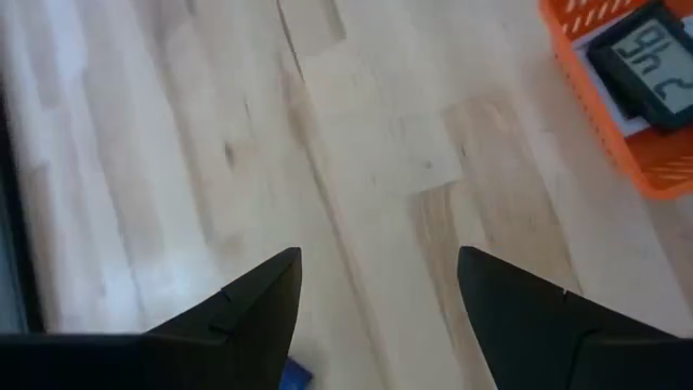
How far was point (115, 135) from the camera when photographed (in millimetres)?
334

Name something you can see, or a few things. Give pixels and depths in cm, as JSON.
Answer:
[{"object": "small dark display", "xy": [646, 60], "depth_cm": 17.5}]

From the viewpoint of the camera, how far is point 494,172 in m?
0.217

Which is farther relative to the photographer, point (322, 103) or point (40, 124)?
point (40, 124)

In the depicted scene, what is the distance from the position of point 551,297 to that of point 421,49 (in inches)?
7.97

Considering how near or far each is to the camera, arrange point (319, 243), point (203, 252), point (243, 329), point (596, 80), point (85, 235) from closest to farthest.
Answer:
point (243, 329) → point (596, 80) → point (319, 243) → point (203, 252) → point (85, 235)

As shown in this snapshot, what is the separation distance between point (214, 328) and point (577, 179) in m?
0.213

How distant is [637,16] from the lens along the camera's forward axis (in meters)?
0.178

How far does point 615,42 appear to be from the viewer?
18.1 centimetres

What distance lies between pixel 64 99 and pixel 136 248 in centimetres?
19.1

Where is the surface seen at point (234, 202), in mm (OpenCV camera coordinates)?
(-94, 3, 285)

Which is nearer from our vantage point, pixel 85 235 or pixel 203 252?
pixel 203 252

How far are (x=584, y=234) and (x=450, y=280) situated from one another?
81 millimetres

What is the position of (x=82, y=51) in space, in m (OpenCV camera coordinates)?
(-0.276, -0.152, 0.358)

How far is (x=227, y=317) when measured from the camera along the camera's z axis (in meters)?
0.062

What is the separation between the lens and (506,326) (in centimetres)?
7.9

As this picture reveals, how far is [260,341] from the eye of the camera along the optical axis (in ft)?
0.229

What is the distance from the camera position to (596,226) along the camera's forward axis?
19.8cm
